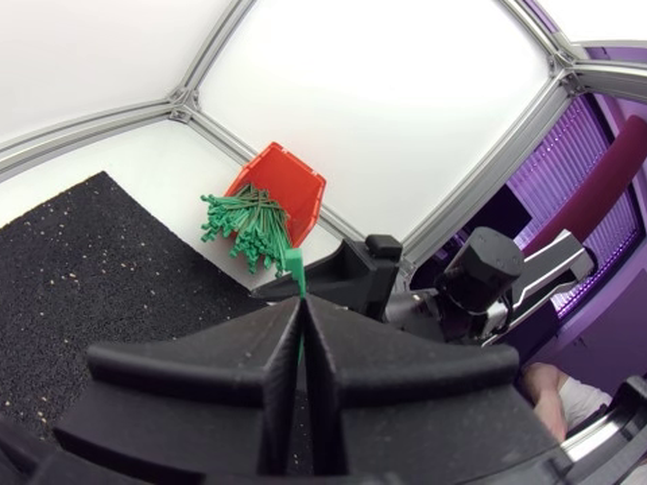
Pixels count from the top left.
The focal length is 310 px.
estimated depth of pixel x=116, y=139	0.465 m
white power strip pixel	not in the image
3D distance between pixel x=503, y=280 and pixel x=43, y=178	0.567 m
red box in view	1
